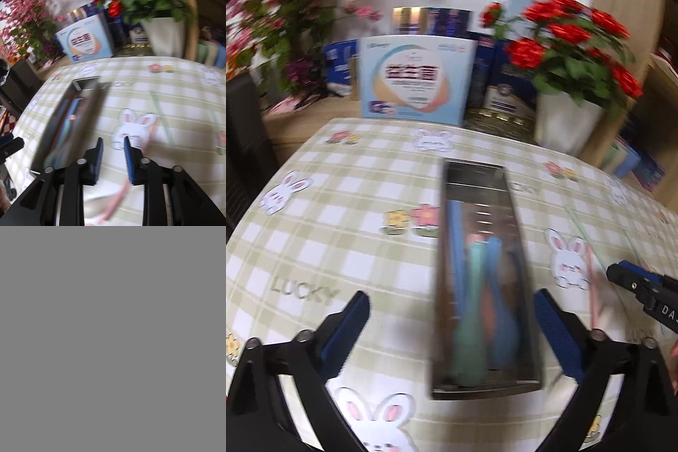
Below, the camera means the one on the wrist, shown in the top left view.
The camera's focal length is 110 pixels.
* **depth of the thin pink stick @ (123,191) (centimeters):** 14.2
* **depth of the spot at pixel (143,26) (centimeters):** 27.6
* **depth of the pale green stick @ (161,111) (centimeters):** 21.2
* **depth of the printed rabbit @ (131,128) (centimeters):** 20.7
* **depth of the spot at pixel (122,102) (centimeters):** 25.4
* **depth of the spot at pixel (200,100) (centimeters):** 19.7
